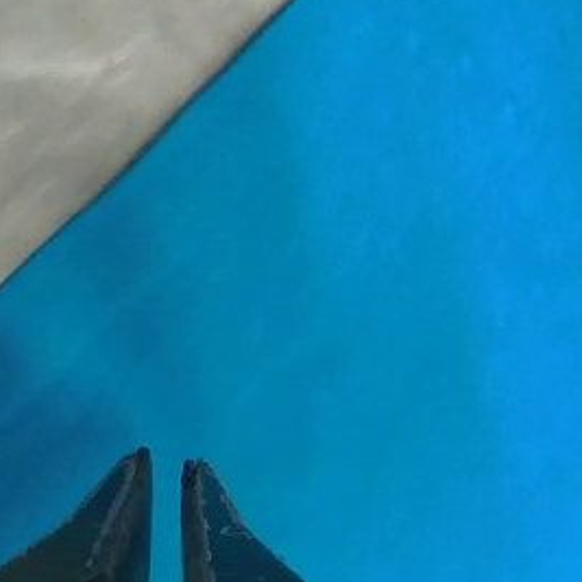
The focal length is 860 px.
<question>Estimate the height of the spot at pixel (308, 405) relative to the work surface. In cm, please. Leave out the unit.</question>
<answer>0.0</answer>
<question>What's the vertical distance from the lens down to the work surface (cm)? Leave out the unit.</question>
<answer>15.3</answer>
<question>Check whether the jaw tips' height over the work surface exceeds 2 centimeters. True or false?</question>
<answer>true</answer>
